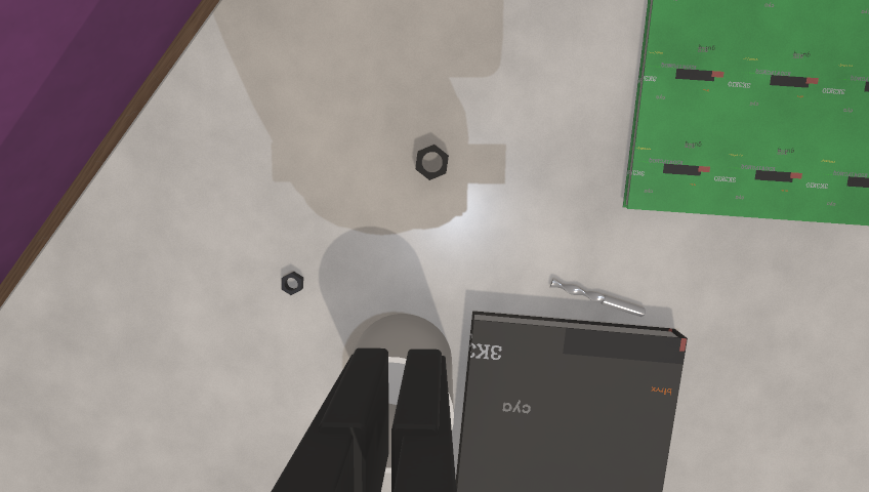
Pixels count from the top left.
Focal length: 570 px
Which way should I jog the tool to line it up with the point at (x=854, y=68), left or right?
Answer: Right.
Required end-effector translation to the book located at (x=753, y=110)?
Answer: Right by 19.2 centimeters, up by 7.6 centimeters, forward by 24.2 centimeters.
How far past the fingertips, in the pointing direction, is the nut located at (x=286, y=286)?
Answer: Around 24.4 centimeters.
